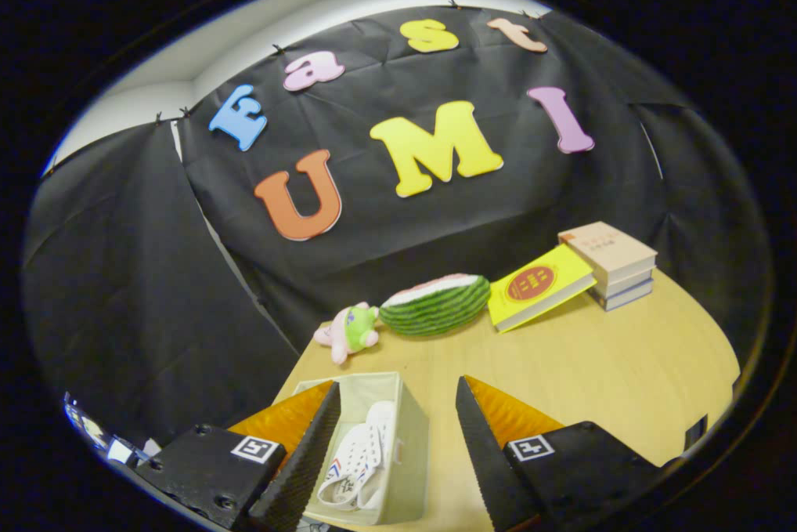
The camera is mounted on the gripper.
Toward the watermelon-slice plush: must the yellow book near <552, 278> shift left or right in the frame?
left
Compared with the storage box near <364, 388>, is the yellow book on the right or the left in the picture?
right
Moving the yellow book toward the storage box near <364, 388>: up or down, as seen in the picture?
down
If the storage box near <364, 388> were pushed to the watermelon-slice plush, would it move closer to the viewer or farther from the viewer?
farther
